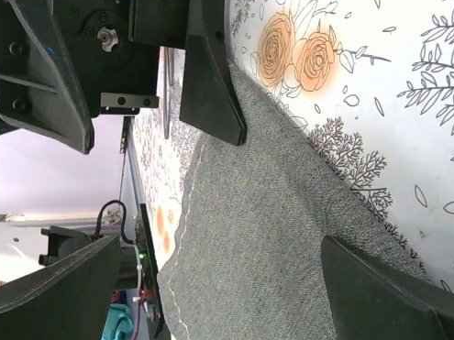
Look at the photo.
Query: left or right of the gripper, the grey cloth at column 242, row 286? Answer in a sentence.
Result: For alignment with the grey cloth at column 242, row 286, the direction of travel is right.
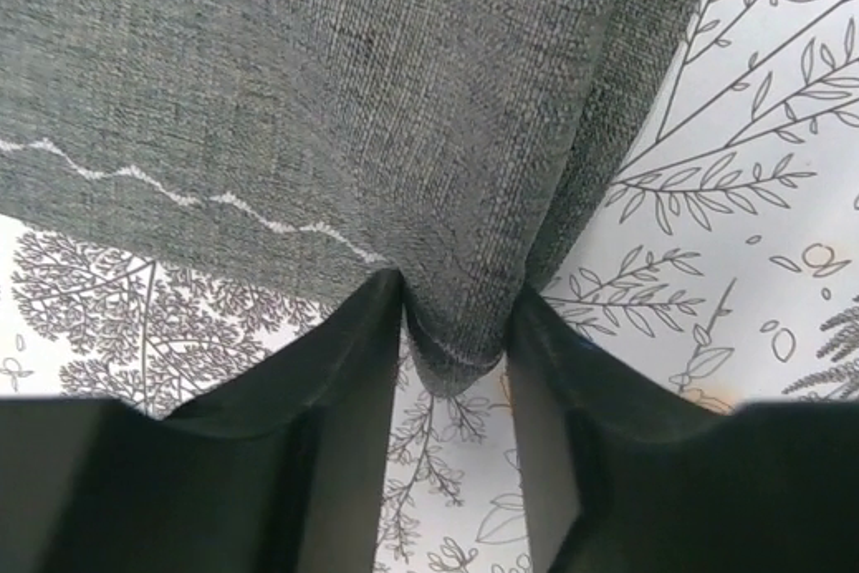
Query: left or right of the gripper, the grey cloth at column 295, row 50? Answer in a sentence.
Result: For alignment with the grey cloth at column 295, row 50, the direction of travel is left.
